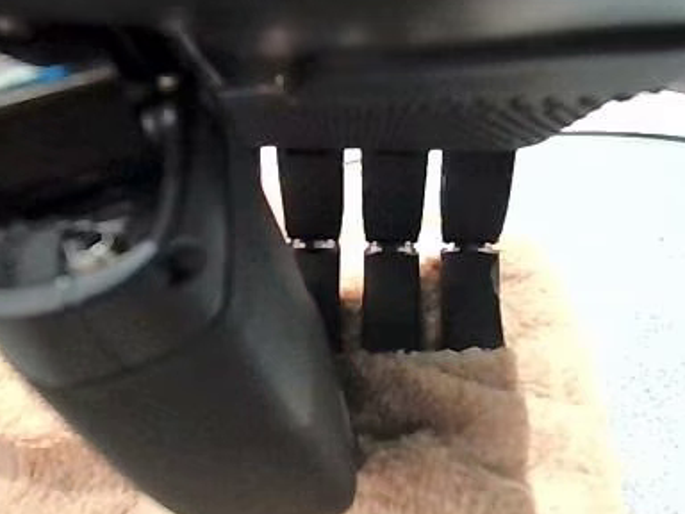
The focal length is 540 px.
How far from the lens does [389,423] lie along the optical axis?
12.3 cm

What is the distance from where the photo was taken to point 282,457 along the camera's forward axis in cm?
8.3

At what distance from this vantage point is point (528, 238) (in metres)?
0.135

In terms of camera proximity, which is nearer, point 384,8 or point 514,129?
point 384,8

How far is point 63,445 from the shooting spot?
132 millimetres

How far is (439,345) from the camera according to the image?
113mm

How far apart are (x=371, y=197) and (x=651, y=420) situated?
46.6 centimetres

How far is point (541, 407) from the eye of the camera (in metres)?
0.119

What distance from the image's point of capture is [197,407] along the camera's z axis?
0.068 meters

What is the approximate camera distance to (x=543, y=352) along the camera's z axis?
0.124 metres

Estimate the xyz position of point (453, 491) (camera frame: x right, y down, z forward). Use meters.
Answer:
(0.025, 0.052, 0.117)

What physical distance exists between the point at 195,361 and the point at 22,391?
10.0 cm

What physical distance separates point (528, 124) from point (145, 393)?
0.203ft

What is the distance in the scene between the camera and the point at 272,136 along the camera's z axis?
75mm

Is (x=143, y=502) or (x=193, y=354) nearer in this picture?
(x=193, y=354)

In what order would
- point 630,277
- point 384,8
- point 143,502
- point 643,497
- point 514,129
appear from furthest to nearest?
point 630,277 → point 643,497 → point 143,502 → point 514,129 → point 384,8

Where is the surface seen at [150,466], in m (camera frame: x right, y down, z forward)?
(-0.026, 0.029, 0.073)

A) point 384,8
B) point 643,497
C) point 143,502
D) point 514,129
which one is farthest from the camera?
point 643,497

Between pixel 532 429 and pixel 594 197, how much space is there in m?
0.717

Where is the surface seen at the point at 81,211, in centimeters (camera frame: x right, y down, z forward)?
(-2.8, -0.5, 5.9)

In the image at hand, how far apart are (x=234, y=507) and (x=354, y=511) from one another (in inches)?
1.54

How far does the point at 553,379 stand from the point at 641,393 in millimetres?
439

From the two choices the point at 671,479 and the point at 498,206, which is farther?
the point at 671,479
